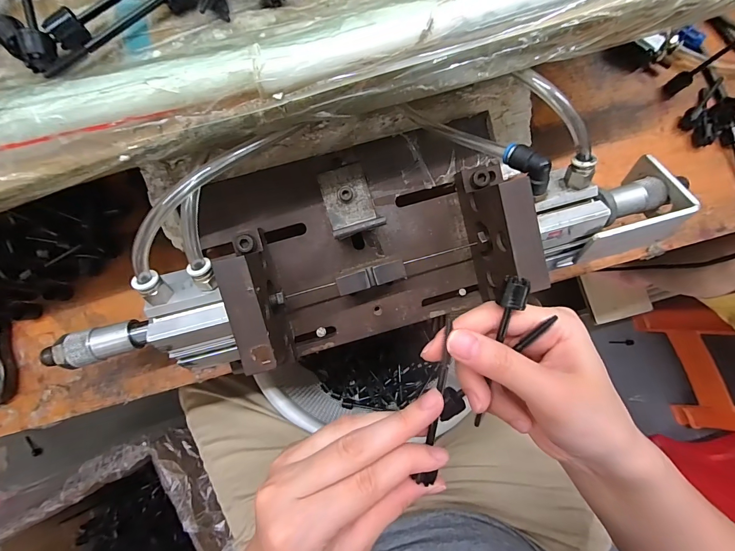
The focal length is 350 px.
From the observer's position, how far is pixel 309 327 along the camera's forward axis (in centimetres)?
28.2

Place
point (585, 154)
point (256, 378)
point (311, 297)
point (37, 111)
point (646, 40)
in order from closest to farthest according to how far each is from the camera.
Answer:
1. point (37, 111)
2. point (585, 154)
3. point (311, 297)
4. point (646, 40)
5. point (256, 378)

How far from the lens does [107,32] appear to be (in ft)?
0.62

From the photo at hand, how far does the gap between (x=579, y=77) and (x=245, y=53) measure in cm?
32.8

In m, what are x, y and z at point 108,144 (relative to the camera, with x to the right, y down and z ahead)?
(-0.131, -0.066, 0.177)

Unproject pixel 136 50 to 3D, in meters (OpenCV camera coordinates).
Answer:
(-0.124, -0.121, 0.189)

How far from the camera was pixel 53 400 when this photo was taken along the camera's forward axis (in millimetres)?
294

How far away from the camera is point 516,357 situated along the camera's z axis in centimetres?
17.8

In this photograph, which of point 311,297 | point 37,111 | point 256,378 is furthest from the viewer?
point 256,378

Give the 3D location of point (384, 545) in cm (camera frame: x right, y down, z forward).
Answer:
(1.6, 25.7, 33.4)

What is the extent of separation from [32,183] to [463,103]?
28.5cm

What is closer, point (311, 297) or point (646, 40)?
point (311, 297)

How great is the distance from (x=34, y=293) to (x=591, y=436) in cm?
41.9

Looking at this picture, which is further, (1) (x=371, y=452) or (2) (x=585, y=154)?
(2) (x=585, y=154)

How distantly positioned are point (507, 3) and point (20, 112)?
0.24m

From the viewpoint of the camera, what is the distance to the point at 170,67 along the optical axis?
16.7 cm

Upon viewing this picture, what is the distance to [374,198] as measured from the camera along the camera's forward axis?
27.2 cm

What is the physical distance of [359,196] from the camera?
26.6 centimetres

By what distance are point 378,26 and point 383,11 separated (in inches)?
0.40

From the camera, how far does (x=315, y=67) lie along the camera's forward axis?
0.17 m

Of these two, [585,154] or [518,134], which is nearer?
[585,154]

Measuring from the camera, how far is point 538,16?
186mm

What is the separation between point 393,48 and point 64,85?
16.1 centimetres
